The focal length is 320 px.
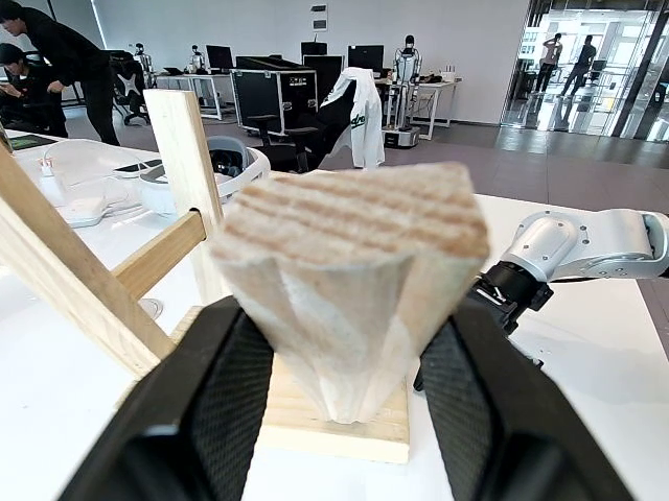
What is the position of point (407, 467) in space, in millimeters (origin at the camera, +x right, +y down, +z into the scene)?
(51, 150, 246)

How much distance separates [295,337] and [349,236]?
29 mm

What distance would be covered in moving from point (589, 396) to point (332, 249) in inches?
14.27

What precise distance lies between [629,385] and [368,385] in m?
0.37

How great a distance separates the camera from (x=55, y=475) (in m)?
0.24

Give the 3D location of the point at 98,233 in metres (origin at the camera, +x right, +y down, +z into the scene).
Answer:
(-0.442, -0.073, 0.578)

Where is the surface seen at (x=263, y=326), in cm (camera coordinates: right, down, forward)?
(-1.9, 1.3, 7.5)

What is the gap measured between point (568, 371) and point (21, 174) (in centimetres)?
44.5

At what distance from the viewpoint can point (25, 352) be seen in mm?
336

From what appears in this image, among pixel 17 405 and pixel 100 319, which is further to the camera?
pixel 17 405

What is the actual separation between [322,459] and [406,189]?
248 mm

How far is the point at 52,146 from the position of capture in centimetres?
112.9

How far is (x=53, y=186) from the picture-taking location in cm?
59.4

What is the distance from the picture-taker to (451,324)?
70 millimetres

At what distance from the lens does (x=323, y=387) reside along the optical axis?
0.329 feet

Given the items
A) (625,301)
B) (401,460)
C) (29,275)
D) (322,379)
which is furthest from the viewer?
(625,301)

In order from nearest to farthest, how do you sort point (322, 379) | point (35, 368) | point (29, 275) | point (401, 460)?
point (322, 379)
point (29, 275)
point (401, 460)
point (35, 368)

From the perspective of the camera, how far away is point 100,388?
0.30m

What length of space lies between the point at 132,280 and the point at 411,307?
0.22 meters

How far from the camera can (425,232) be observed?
61 mm

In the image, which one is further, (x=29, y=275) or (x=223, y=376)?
(x=29, y=275)

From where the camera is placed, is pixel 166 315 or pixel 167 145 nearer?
pixel 167 145

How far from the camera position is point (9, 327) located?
0.37 meters
